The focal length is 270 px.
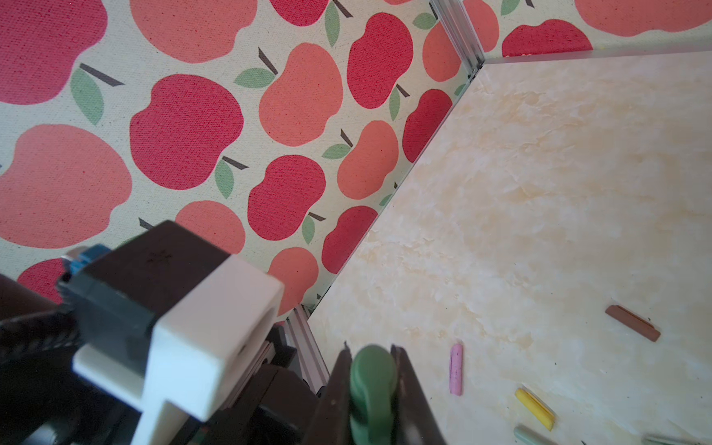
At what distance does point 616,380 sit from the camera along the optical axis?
0.894ft

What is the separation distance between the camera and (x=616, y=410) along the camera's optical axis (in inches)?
10.46

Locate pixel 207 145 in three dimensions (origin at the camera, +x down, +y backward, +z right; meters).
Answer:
(-0.128, -0.487, -0.258)

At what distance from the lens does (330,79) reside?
1.770 feet

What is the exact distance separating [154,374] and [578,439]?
0.381 metres

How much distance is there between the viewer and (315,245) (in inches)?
26.15

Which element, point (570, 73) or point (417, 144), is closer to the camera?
point (570, 73)

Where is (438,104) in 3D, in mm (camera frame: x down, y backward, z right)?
(-287, -683, 215)

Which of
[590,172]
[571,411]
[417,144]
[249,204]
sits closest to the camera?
[571,411]

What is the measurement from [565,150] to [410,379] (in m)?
0.474

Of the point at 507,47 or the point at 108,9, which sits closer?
the point at 108,9

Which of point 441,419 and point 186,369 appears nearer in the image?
point 186,369

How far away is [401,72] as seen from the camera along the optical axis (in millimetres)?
604

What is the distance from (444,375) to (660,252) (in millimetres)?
290

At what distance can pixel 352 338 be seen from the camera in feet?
1.766

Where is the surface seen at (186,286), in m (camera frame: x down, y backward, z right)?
(0.016, -0.080, -0.047)

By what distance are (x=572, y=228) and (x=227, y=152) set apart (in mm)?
560

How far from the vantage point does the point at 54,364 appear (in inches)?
4.93

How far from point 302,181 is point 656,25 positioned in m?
0.638

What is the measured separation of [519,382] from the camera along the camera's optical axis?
0.328m

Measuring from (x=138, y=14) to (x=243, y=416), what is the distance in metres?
0.509

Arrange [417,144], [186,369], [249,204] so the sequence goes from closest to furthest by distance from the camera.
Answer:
[186,369]
[249,204]
[417,144]

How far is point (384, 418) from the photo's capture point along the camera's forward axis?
67 millimetres
